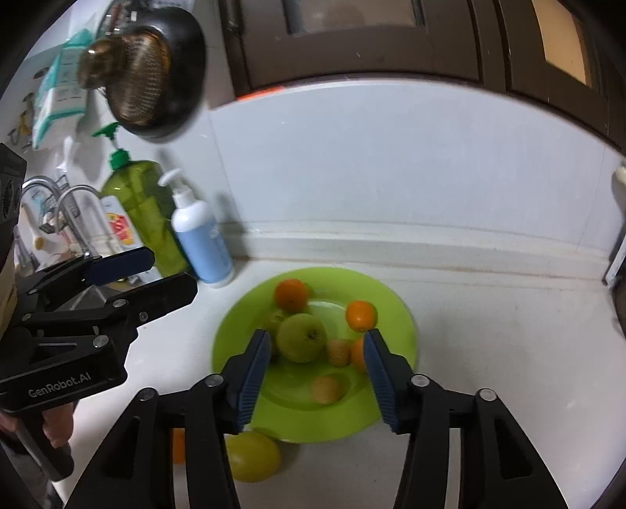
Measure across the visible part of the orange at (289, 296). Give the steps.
Physical size ≈ 4.1 cm
Edges: (274, 296), (308, 296)
Size in pixels = 308 - 274 = 34 px
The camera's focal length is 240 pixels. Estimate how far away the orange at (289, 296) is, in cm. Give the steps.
Depth = focal length * physical size / size in pixels = 240 * 4.1 / 34 = 28.9 cm
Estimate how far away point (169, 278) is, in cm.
11.0
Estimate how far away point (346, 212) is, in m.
0.322
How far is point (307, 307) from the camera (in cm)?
29.6
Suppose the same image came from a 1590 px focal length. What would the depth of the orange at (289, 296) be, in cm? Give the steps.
Depth = focal length * physical size / size in pixels = 1590 * 4.1 / 34 = 191.7 cm
